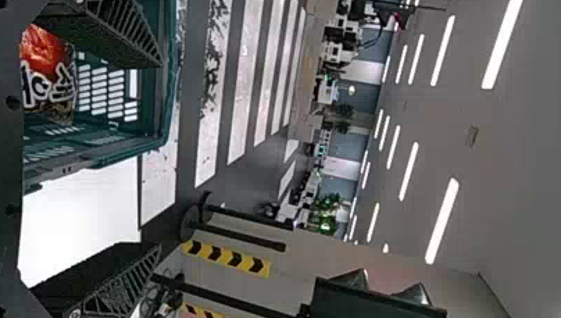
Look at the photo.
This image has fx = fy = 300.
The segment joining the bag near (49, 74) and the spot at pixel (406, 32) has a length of one thousand one hundred eighty-five centimetres.
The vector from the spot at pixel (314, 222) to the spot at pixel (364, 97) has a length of seven hundred eleven centimetres.
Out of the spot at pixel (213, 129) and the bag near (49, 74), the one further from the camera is the spot at pixel (213, 129).
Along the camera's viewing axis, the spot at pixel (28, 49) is thirty centimetres out.
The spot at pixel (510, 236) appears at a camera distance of two hundred fifty-eight centimetres.
